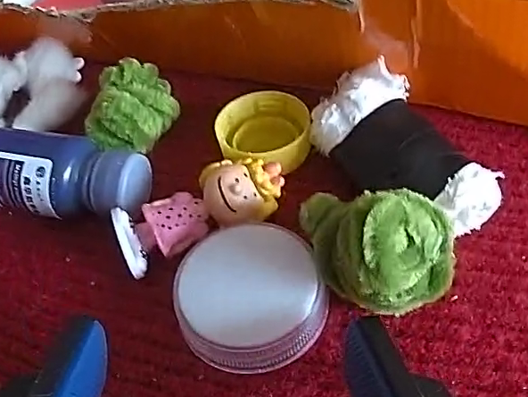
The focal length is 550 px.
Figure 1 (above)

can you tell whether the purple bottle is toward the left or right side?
left
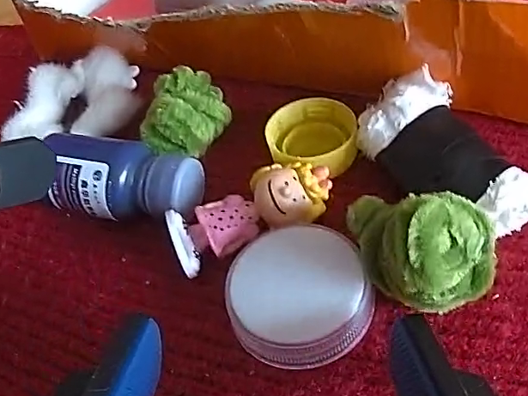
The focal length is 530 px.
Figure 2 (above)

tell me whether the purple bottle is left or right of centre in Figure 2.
left
